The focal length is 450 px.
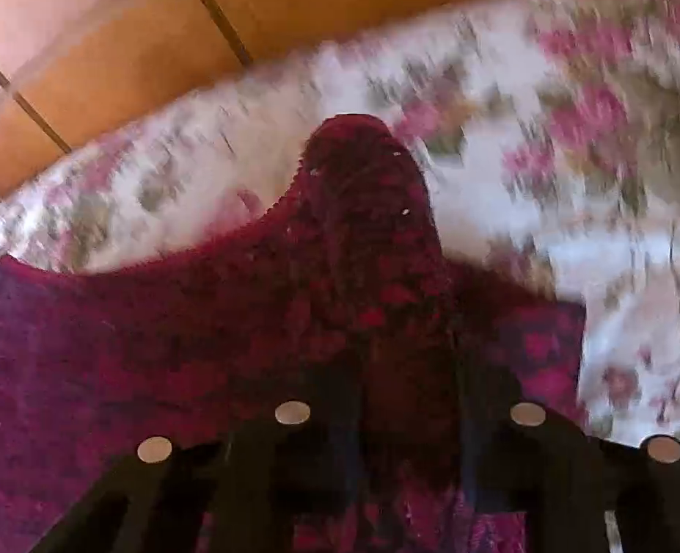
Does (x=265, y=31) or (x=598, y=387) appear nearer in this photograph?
(x=598, y=387)

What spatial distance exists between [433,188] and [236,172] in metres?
0.165

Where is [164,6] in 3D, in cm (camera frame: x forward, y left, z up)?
(41.5, 21.1, 29.1)

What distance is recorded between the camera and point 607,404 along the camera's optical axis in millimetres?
161

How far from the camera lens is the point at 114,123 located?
23.09 inches

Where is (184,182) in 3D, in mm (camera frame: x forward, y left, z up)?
(372, 138, 78)

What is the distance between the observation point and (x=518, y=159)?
0.242 m

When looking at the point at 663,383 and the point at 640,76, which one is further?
the point at 640,76

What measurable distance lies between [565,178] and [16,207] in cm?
76.7

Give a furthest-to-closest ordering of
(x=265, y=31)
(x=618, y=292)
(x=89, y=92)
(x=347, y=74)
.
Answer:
1. (x=89, y=92)
2. (x=265, y=31)
3. (x=347, y=74)
4. (x=618, y=292)

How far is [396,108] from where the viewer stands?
30.3 centimetres

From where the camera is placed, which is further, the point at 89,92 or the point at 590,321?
the point at 89,92

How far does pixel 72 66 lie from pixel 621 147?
0.644 meters

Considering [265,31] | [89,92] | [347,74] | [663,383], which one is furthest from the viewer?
[89,92]

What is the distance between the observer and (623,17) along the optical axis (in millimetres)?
256

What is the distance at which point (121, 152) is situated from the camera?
48.6 cm

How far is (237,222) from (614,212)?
0.242 metres

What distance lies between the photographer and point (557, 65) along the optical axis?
262 mm

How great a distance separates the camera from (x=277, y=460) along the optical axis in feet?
0.244

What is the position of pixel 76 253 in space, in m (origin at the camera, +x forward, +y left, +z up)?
(0.412, 0.276, 0.014)

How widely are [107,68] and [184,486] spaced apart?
0.595m

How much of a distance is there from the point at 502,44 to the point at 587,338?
0.769 ft

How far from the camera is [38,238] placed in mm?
489
